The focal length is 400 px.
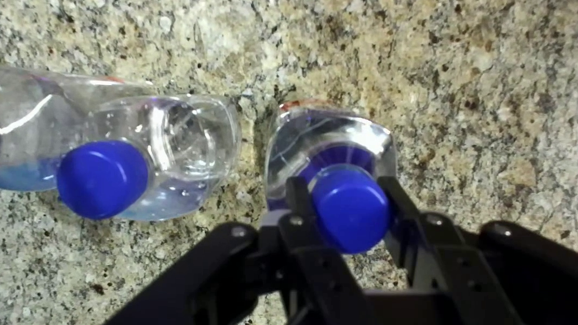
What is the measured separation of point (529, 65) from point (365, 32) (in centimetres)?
12.5

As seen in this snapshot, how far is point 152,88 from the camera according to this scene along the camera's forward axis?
319mm

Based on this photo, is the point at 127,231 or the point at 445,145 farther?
the point at 127,231

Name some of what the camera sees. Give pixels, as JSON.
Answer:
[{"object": "clear bottle", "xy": [327, 128]}]

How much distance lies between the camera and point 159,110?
0.185 m

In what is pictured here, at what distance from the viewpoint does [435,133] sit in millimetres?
319

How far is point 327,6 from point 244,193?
0.532 feet

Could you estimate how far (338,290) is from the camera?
89 millimetres

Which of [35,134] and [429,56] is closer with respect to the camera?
[35,134]

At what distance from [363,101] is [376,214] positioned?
0.181 m

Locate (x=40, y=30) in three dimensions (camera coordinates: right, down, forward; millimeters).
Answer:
(-202, -107, 316)

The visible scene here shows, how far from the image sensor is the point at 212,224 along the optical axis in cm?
33.9

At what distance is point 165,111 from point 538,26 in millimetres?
280

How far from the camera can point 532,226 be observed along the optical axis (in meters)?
0.329

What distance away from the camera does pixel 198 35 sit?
31.2 centimetres

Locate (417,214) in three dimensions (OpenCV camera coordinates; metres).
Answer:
(0.045, 0.018, 0.140)

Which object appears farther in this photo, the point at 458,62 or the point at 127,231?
the point at 127,231

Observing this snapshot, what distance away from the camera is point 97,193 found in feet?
0.484
